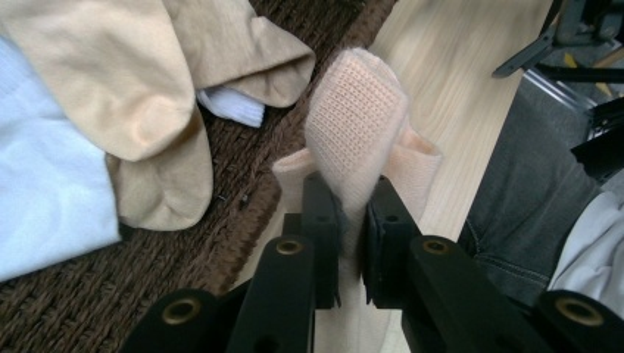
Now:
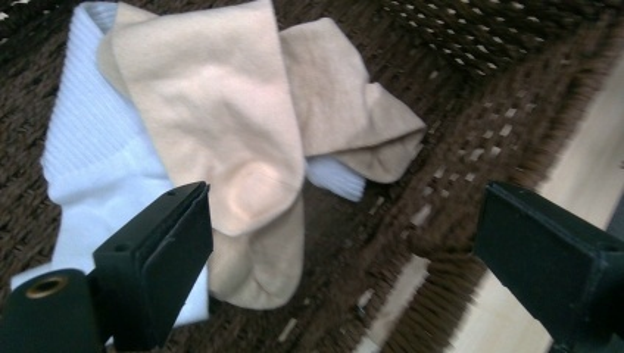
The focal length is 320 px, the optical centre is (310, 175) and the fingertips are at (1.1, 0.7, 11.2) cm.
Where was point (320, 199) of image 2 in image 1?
[225, 130]
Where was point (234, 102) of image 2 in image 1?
[116, 33]
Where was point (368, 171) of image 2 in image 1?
[265, 97]
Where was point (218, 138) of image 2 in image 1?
[108, 72]
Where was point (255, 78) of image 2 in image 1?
[134, 11]
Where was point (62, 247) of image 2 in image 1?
out of view
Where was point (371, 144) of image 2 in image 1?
[260, 69]
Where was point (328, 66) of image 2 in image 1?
[212, 3]
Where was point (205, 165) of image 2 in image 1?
[101, 100]
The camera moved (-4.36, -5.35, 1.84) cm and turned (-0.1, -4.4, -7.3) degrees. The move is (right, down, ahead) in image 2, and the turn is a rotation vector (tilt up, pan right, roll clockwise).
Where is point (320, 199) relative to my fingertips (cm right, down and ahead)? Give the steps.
Same point in image 1: (225, 130)
Lens distortion: small
With the camera's turn undone = (225, 130) rotated by (0.1, 4.4, 7.3) degrees = (257, 121)
Parallax in y = 121 - 199 = -78 px
Pixels from centre = 121 - 175 = -54 px
Depth = (focal length × move down - pixels from centre × move ahead) / parallax = (320 × (-5.35) - (-54) × 1.84) / (-78) = (-1712 - (-99.36)) / (-78) = -1612.64 / (-78) = 20.7 cm
Right of the camera = (x - centre x) × depth / focal length = (320 - 310) × 20.7 / 320 = 0.6 cm
Down from the camera = (y - centre y) × depth / focal length = (199 - 175) × 20.7 / 320 = 1.6 cm
From the fingertips = (right, down, depth) - fingertips = (0.6, 1.6, 20.7) - (1.1, 0.7, 11.2) = (-0.5, 0.9, 9.5) cm
Would the fingertips close on that exact spot? no
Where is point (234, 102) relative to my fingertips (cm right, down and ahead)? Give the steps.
Same point in image 1: (116, 33)
Lens distortion: small
With the camera's turn undone = (116, 33) rotated by (0.1, 4.4, 7.3) degrees = (166, 17)
Parallax in y = 17 - 102 = -85 px
Pixels from centre = 17 - 175 = -158 px
Depth = (focal length × move down - pixels from centre × move ahead) / parallax = (320 × (-5.35) - (-158) × 1.84) / (-85) = (-1712 - (-290.72)) / (-85) = -1421.28 / (-85) = 16.7 cm
Right of the camera = (x - centre x) × depth / focal length = (234 - 310) × 16.7 / 320 = -4.0 cm
Down from the camera = (y - centre y) × depth / focal length = (102 - 175) × 16.7 / 320 = -3.8 cm
From the fingertips = (right, down, depth) - fingertips = (-4.0, -3.8, 16.7) - (1.1, 0.7, 11.2) = (-5.1, -4.5, 5.5) cm
Would the fingertips close on that exact spot? no
